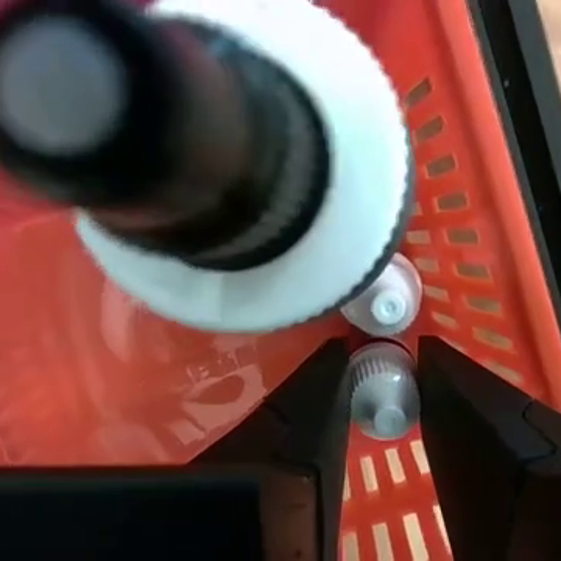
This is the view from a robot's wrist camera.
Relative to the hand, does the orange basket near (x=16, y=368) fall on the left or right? left
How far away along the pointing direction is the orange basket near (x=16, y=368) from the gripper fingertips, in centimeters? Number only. 2.3
